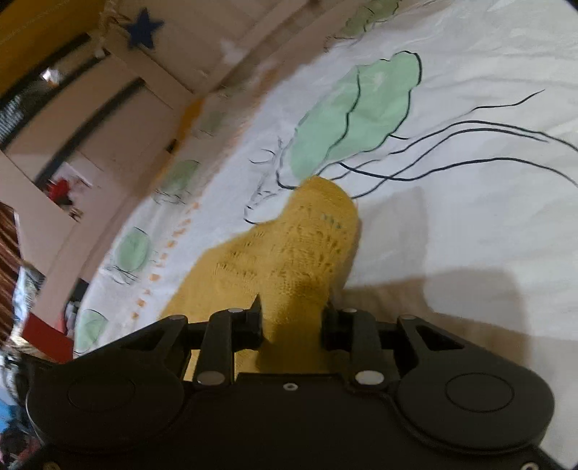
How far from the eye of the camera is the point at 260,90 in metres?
0.84

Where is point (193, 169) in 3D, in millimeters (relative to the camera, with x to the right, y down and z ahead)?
(-308, -212, 782)

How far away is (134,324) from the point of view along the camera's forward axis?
0.43 meters

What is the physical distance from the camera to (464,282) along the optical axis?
0.10 m

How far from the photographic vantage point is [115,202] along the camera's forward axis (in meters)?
0.91

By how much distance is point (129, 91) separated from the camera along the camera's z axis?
977 mm

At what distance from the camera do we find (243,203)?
15.10 inches

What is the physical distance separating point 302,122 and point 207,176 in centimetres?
37.6

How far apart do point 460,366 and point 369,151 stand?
19.3cm

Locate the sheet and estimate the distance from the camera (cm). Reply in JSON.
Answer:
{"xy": [470, 224], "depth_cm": 11.0}

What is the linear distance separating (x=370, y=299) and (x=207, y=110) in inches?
43.62

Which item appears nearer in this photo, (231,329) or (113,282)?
(231,329)

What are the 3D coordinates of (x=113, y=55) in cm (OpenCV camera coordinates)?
(-89.8, -91.1, 89.0)

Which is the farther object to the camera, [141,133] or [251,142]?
[141,133]

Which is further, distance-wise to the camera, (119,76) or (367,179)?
(119,76)

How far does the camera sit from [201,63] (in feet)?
3.44

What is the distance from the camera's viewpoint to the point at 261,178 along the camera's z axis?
0.40 meters

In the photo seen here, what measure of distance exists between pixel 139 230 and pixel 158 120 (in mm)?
681
